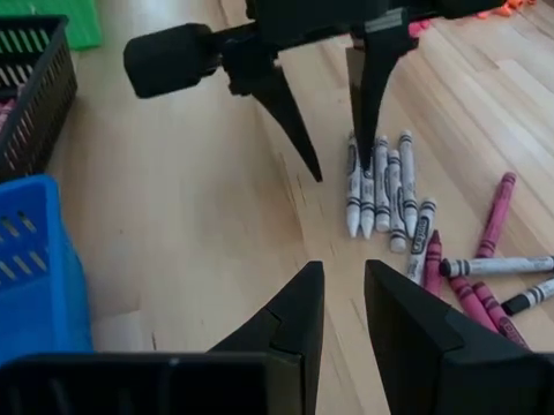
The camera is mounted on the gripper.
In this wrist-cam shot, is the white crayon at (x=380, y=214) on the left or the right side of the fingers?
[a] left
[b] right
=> [b]
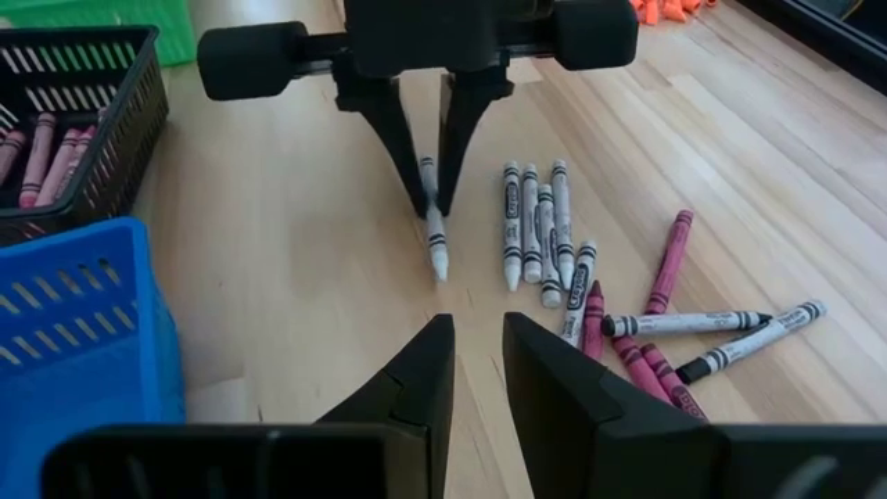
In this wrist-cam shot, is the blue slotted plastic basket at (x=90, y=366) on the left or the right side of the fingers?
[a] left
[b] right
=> [a]
